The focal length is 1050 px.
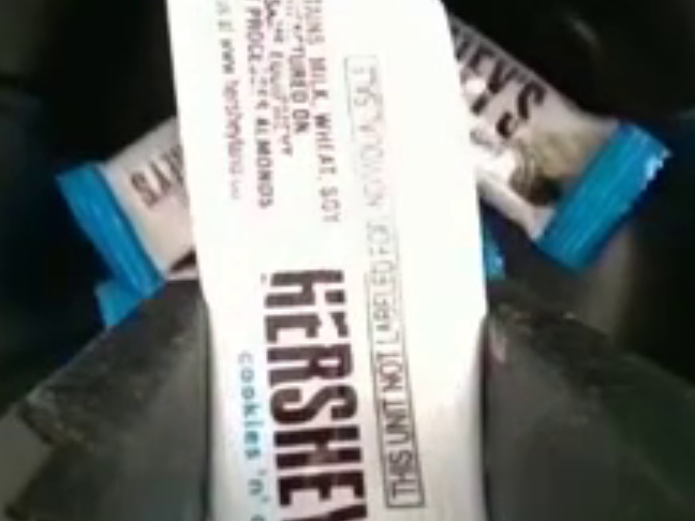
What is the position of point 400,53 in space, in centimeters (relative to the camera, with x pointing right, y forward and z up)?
(0.5, 10.8, 2.2)

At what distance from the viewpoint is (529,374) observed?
0.300 ft

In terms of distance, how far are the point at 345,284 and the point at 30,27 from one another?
0.380ft

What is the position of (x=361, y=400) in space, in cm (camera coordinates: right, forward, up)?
(0.1, 10.2, -1.3)

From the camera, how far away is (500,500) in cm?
10.1

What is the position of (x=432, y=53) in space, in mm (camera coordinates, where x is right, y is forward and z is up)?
(9, 108, 22)

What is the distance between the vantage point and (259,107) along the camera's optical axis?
10.5 centimetres

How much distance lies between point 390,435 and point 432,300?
0.01 meters

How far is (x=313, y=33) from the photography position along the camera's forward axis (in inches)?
4.22

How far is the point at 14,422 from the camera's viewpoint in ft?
0.24

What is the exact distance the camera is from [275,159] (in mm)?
104

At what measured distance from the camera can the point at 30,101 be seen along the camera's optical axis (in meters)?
0.20

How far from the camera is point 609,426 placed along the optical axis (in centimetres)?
7.7

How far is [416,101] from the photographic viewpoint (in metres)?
0.11
